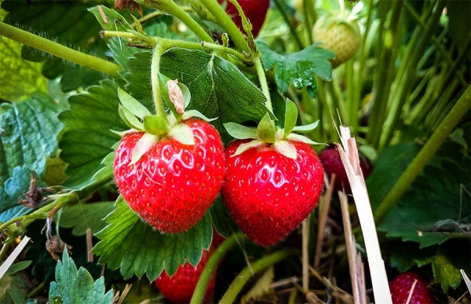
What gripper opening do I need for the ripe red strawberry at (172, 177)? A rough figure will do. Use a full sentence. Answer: Width-wise, the ripe red strawberry at (172, 177) comes in at 3 cm.
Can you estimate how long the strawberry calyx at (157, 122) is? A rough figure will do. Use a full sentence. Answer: The longest measurement of the strawberry calyx at (157, 122) is around 3 cm.
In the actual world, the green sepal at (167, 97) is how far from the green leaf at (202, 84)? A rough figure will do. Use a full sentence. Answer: The straight-line distance between the green sepal at (167, 97) and the green leaf at (202, 84) is 3 cm.
